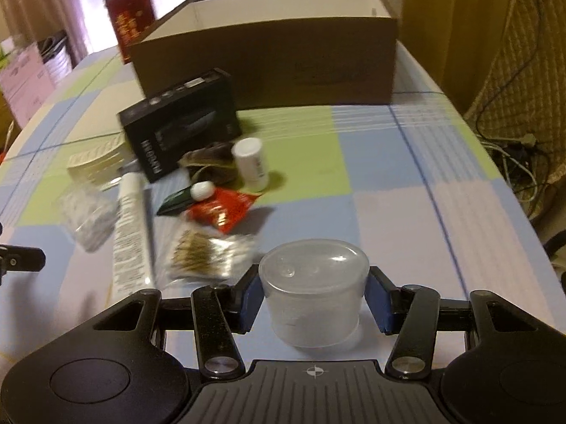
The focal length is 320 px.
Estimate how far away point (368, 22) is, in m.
0.302
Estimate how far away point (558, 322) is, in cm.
18.9
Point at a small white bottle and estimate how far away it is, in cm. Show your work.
Position in the image: (247, 150)
Opposite edges: (237, 167), (265, 162)
Apparent size = sqrt((265 - 237)^2 + (167 - 162)^2) = 28 px
Actual size: about 2.6 cm
Distance from the camera = focal length * actual size / apparent size = 320 * 2.6 / 28 = 29.7 cm
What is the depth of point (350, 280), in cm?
12.0
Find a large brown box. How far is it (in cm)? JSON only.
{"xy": [304, 43], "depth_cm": 32.3}
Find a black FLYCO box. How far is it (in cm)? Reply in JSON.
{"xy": [193, 114], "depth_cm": 30.2}
